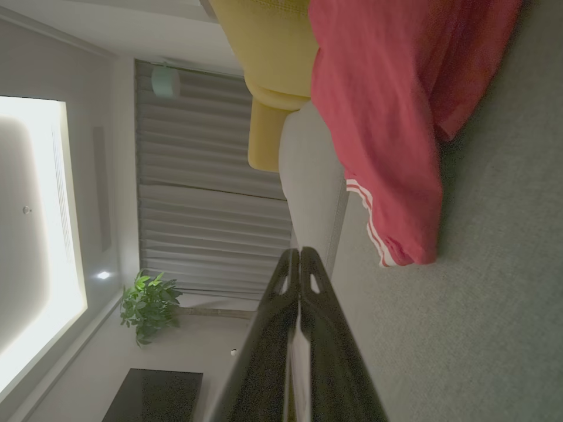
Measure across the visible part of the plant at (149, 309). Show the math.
Physical span ≈ 78.0 cm
Opposite edges: (146, 344), (153, 279)
Apparent span = √((153 − 146)² + (344 − 279)²) = 65 px
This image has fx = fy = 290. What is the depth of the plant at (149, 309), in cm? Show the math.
Depth = focal length × physical span / apparent span = 290 × 78.0 / 65 = 348.0 cm
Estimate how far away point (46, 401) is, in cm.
250.2
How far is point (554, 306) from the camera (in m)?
0.125
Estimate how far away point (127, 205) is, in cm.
386.3
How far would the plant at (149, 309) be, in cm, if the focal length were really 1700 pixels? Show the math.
Depth = focal length × physical span / apparent span = 1700 × 78.0 / 65 = 2040.0 cm
